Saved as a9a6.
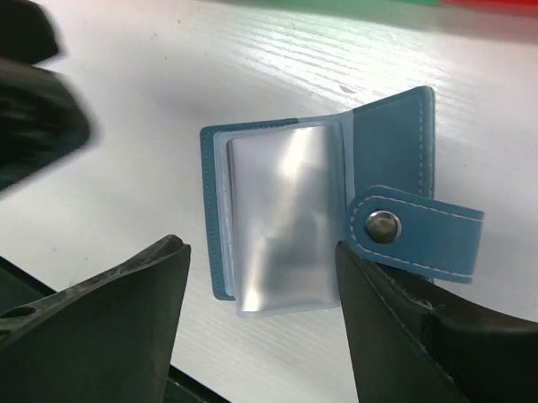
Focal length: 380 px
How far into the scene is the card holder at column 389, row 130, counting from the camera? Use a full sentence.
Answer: The distance from the camera to the card holder at column 389, row 130 comes out to 5.8 inches.
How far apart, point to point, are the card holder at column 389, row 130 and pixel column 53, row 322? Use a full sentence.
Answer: A string stretched from the card holder at column 389, row 130 to pixel column 53, row 322 would measure 5.0 inches.
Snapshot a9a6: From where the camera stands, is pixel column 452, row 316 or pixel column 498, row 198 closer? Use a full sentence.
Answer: In the depth comparison of pixel column 452, row 316 and pixel column 498, row 198, the closer one is pixel column 452, row 316.
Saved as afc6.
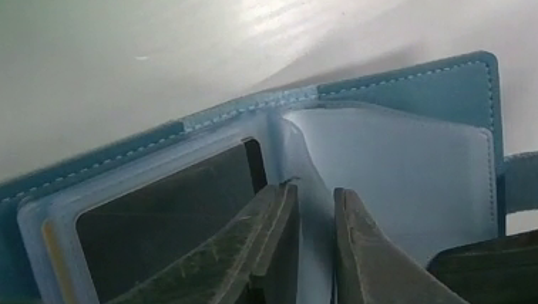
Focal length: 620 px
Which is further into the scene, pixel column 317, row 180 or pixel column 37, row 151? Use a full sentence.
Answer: In this photo, of pixel column 317, row 180 and pixel column 37, row 151, the more distant one is pixel column 317, row 180.
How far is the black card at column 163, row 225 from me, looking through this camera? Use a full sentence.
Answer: The range from the camera to the black card at column 163, row 225 is 6.5 inches.
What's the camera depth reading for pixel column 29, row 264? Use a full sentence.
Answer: Looking through the camera, pixel column 29, row 264 is about 5.9 inches away.
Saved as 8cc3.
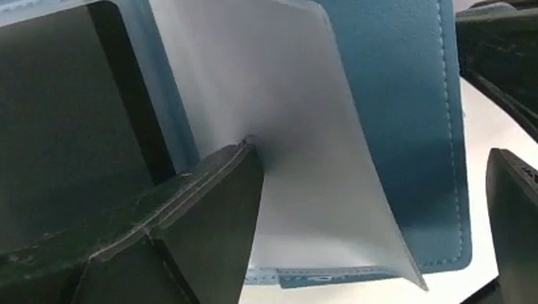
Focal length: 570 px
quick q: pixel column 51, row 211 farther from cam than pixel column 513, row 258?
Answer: yes
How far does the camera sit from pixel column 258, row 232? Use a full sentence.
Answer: Pixel column 258, row 232 has a depth from the camera of 6.6 inches.
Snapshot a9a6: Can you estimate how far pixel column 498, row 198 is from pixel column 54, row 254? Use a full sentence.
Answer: The distance separating pixel column 54, row 254 and pixel column 498, row 198 is roughly 11.4 inches.
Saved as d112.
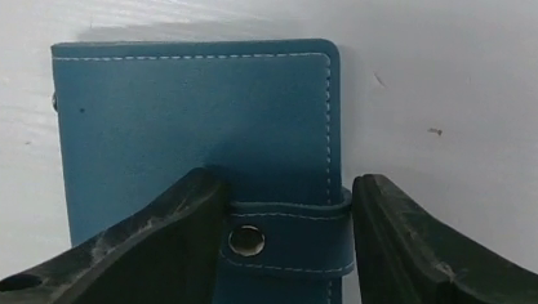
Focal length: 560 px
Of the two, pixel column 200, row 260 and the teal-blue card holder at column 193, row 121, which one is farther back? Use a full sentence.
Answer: Between pixel column 200, row 260 and the teal-blue card holder at column 193, row 121, the one lying at greater depth is the teal-blue card holder at column 193, row 121.
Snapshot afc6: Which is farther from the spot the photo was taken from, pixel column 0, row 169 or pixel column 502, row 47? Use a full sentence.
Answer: Between pixel column 0, row 169 and pixel column 502, row 47, the one lying at greater depth is pixel column 502, row 47.
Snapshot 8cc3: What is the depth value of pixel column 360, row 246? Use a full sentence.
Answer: Pixel column 360, row 246 appears at a camera distance of 6.5 inches.
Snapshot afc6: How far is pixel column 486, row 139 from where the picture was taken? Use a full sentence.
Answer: The distance from the camera to pixel column 486, row 139 comes out to 7.0 inches.
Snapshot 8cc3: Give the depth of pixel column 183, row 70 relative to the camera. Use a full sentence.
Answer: Pixel column 183, row 70 is at a depth of 5.9 inches.
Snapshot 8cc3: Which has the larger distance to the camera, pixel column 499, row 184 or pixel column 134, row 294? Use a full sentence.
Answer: Comparing how far pixel column 499, row 184 and pixel column 134, row 294 are from the camera, the farther is pixel column 499, row 184.
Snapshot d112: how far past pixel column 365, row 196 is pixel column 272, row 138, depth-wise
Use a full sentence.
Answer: Pixel column 272, row 138 sits deeper in the scene than pixel column 365, row 196, by 1.1 inches.
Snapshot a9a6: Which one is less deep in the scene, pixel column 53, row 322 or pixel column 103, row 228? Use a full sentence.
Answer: Comparing how far pixel column 53, row 322 and pixel column 103, row 228 are from the camera, the nearer is pixel column 53, row 322.
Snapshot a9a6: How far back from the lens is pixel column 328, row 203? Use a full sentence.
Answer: The camera depth at pixel column 328, row 203 is 7.7 inches.
